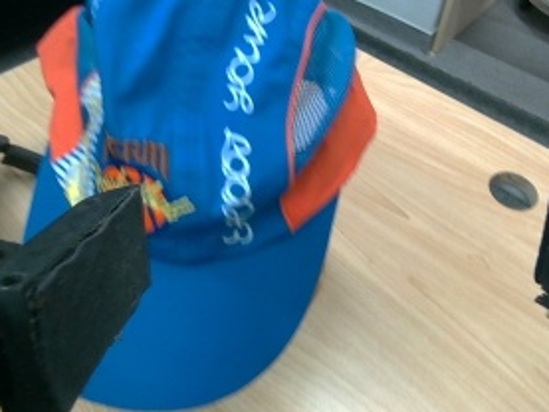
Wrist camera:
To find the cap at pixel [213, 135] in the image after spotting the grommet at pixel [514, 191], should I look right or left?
Left
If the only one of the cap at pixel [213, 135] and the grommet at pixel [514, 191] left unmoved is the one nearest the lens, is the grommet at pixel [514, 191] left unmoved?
No
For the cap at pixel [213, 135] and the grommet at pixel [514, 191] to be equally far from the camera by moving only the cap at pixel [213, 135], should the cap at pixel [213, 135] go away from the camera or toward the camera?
Away from the camera
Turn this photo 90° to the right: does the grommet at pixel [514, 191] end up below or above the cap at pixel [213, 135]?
Below
